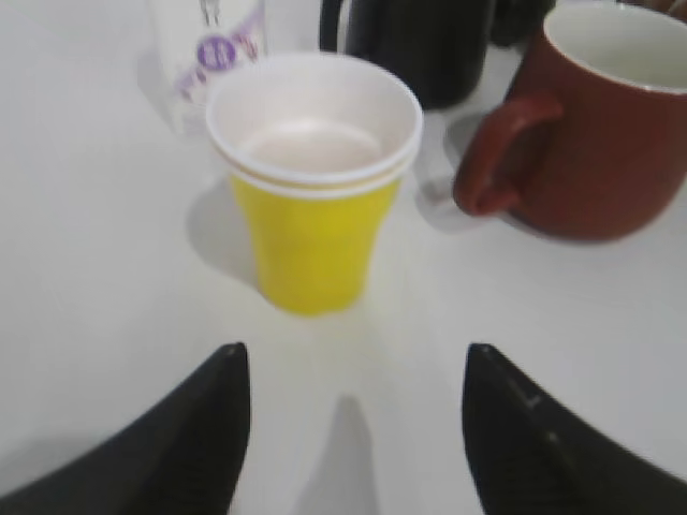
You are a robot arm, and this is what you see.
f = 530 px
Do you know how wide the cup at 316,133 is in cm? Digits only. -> 6.1
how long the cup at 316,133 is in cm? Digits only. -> 8.9
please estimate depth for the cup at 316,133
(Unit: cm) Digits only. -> 20.5
